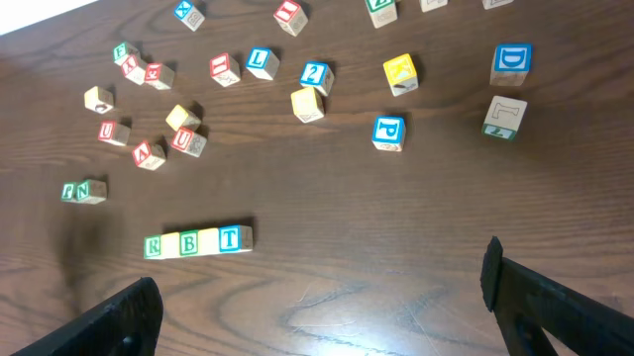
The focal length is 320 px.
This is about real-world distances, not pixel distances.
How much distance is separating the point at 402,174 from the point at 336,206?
84mm

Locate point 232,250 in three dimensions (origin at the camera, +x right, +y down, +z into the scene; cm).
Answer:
(-9.6, 8.7, 37.7)

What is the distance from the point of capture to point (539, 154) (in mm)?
316

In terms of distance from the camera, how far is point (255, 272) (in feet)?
1.294

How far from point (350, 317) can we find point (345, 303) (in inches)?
0.62

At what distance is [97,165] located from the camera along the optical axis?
0.538 meters

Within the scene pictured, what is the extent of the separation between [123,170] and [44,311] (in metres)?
0.256

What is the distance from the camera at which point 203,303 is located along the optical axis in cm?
41.0

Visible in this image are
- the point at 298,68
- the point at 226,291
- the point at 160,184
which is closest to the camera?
the point at 226,291

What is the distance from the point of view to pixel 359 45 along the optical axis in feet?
1.356

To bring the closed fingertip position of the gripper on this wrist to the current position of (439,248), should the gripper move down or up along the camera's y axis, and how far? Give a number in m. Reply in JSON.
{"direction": "down", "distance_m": 0.039}

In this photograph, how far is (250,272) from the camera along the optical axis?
397 millimetres

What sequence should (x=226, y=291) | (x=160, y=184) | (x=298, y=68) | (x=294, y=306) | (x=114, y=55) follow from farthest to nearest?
(x=114, y=55), (x=160, y=184), (x=298, y=68), (x=226, y=291), (x=294, y=306)

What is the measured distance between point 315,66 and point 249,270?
26.4cm

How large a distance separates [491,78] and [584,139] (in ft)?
0.343

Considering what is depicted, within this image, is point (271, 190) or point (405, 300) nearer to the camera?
point (405, 300)

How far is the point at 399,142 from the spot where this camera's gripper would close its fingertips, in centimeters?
26.9

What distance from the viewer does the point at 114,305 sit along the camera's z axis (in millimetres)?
77

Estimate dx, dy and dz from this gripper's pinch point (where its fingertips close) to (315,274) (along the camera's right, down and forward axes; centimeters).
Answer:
(0.2, 7.7, 27.3)

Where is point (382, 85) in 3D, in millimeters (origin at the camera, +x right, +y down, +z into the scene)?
(83, -111, 390)

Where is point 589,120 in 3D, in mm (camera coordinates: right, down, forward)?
(266, -55, 307)

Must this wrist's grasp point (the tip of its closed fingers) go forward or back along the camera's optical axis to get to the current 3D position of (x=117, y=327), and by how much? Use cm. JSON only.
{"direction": "back", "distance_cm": 1.8}

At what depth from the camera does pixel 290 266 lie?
0.380 m

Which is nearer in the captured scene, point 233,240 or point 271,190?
point 233,240

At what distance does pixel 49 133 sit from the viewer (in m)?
0.607

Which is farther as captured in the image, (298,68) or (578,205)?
(298,68)

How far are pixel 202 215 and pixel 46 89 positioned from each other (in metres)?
0.495
